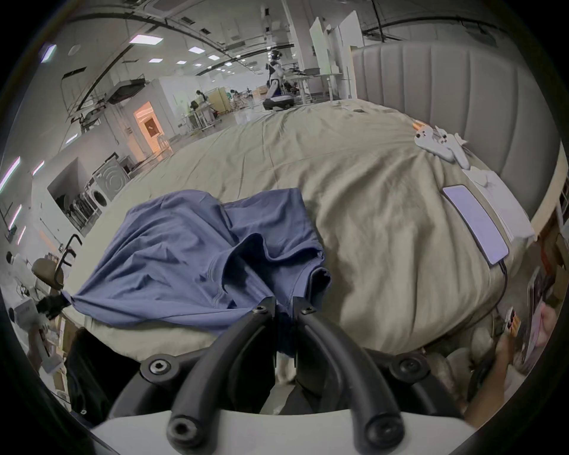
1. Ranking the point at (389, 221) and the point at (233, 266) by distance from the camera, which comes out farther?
The point at (389, 221).
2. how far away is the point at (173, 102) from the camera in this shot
Roughly 444.3 centimetres.
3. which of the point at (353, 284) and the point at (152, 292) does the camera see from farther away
The point at (152, 292).
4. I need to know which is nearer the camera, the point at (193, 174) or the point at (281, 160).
The point at (281, 160).
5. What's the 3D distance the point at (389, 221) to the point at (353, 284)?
Roughly 10.5 centimetres.
